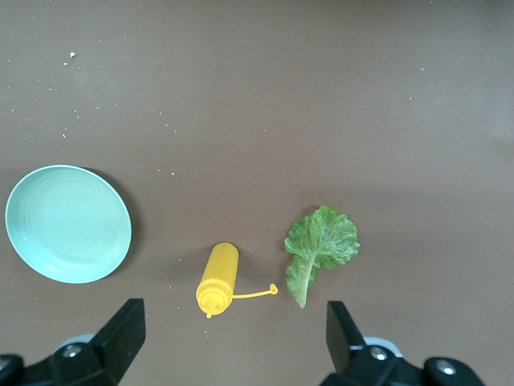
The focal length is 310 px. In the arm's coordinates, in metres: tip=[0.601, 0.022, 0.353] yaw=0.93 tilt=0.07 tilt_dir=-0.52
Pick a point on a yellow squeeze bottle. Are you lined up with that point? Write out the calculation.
Yellow squeeze bottle: at (214, 291)
Where the gripper would land: (248, 191)
Error right in the picture ≈ -0.042 m
Error up in the picture ≈ -0.101 m
Picture right, in the arm's axes = (cos(yaw), sin(yaw)) = (cos(0.93), sin(0.93)) = (0.598, 0.802)
Picture up, in the arm's axes = (-sin(yaw), cos(yaw)) = (-0.802, 0.598)
Move = error right × picture right + error up × picture up = -0.042 × (0.598, 0.802) + (-0.101) × (-0.802, 0.598) = (0.056, -0.094) m
New position = tip + move = (0.601, 0.022) + (0.056, -0.094) = (0.657, -0.072) m
Distance to move = √(0.056² + (-0.094)²) = 0.109 m
Lined up (within 0.02 m)? 0.109 ≥ 0.02, so no
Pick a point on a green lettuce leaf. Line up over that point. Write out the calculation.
Green lettuce leaf: at (322, 240)
Where the gripper would land: (248, 191)
Error right in the picture ≈ 0.121 m
Error up in the picture ≈ -0.082 m
Picture right, in the arm's axes = (cos(yaw), sin(yaw)) = (cos(0.93), sin(0.93)) = (0.598, 0.802)
Picture up, in the arm's axes = (-sin(yaw), cos(yaw)) = (-0.802, 0.598)
Move = error right × picture right + error up × picture up = 0.121 × (0.598, 0.802) + (-0.082) × (-0.802, 0.598) = (0.138, 0.048) m
New position = tip + move = (0.601, 0.022) + (0.138, 0.048) = (0.739, 0.070) m
Distance to move = √(0.138² + 0.048²) = 0.146 m
Lined up before moving (within 0.02 m)? 0.146 ≥ 0.02, so no
